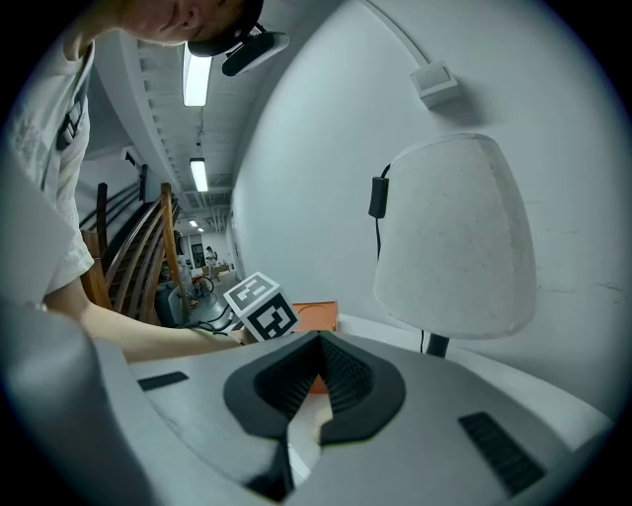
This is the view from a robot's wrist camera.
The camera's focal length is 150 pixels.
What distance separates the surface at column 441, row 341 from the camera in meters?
It's roughly 0.161 m from the lens.
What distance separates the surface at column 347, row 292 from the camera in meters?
It's roughly 0.518 m from the lens.
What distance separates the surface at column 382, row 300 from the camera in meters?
It's roughly 0.154 m from the lens.
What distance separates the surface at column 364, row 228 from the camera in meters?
It's roughly 0.411 m from the lens.
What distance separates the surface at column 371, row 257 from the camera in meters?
It's roughly 0.410 m from the lens.
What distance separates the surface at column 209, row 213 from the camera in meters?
It's roughly 3.486 m from the lens.
